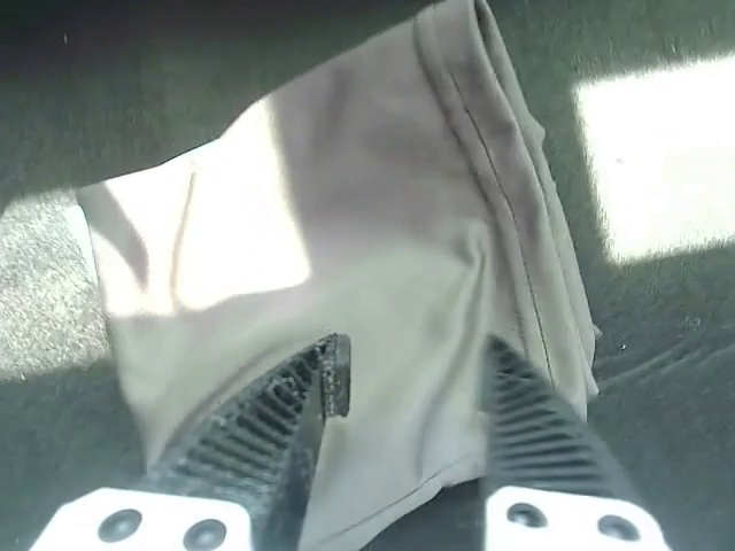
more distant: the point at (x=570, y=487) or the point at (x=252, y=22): The point at (x=252, y=22).
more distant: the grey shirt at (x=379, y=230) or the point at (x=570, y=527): The grey shirt at (x=379, y=230).
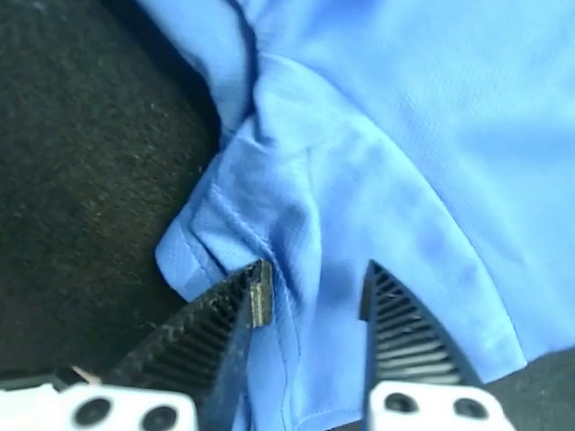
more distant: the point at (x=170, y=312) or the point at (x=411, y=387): The point at (x=170, y=312).
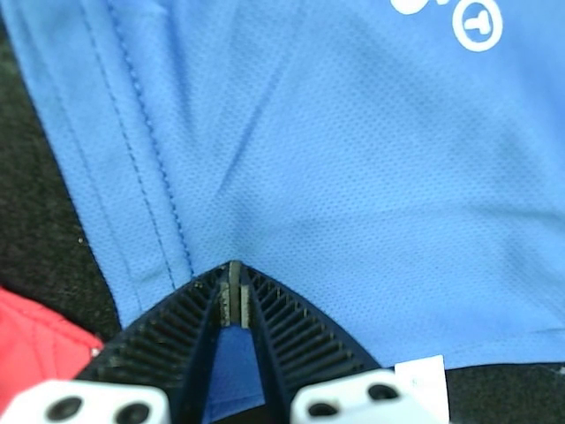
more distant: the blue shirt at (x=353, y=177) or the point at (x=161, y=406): The blue shirt at (x=353, y=177).
